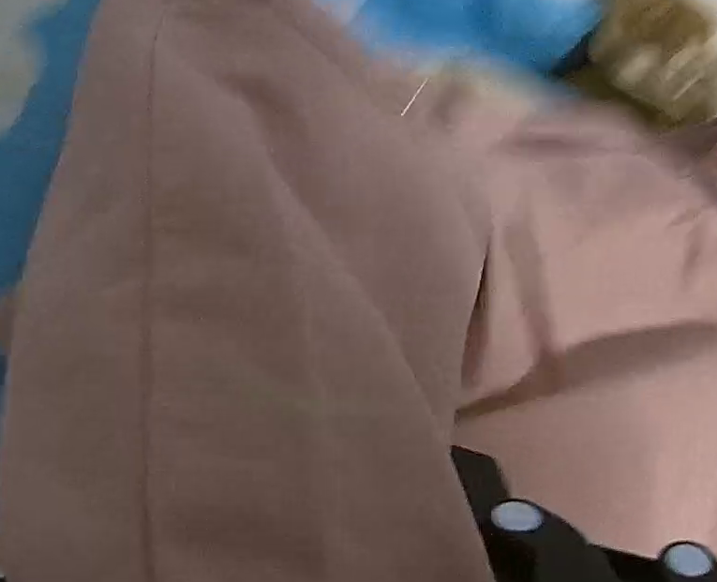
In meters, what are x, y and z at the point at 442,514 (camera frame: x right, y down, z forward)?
(0.012, 0.032, 0.079)

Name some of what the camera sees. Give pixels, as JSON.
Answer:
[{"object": "large dusty-pink garment", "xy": [265, 296]}]

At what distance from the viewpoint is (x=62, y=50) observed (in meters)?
0.176

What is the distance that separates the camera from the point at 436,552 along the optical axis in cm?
7.5

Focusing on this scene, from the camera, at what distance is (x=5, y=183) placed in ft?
0.486

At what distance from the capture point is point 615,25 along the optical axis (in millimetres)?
343

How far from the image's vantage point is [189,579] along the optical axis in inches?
2.52

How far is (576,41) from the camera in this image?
345mm

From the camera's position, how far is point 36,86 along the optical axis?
0.544 feet

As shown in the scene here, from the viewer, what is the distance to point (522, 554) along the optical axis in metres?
0.076

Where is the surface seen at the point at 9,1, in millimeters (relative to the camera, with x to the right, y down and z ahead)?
(-133, -110, 172)
